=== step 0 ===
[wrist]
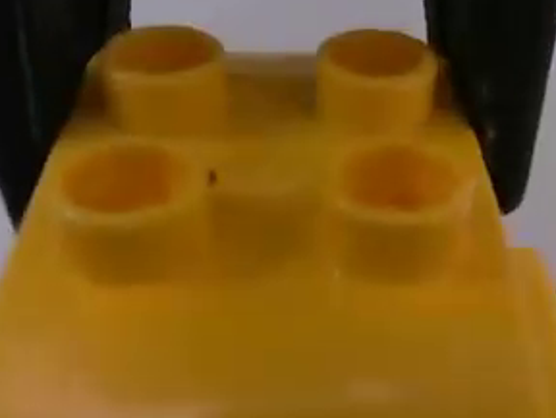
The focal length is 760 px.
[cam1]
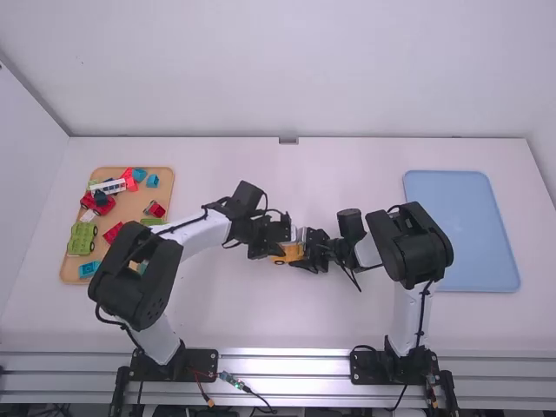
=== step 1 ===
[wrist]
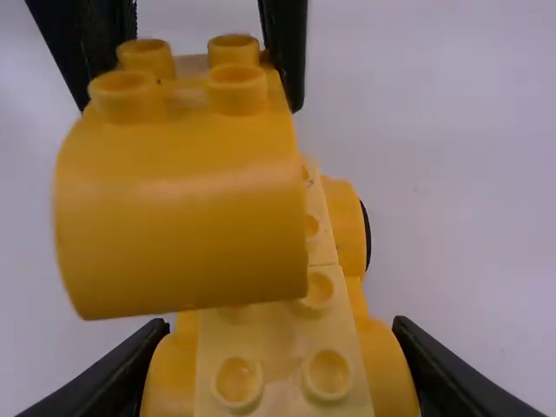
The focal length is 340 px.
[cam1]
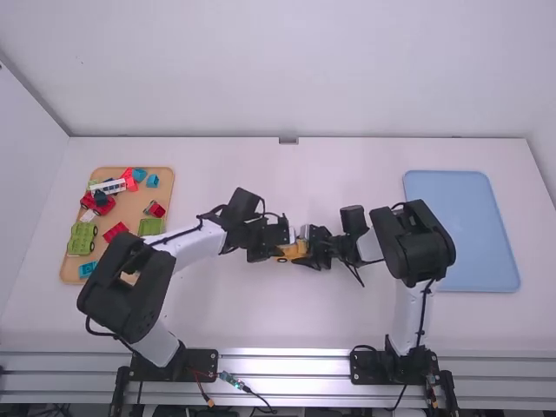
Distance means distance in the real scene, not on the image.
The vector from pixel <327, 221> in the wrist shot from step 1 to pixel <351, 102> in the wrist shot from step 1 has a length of 12.6cm.
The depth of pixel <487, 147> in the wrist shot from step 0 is 6.3cm.
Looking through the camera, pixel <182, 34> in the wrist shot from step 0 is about 6.5cm away.
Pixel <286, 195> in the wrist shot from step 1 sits 4.3cm from the camera.
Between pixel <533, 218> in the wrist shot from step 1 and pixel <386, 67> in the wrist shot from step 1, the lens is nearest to pixel <533, 218> in the wrist shot from step 1.
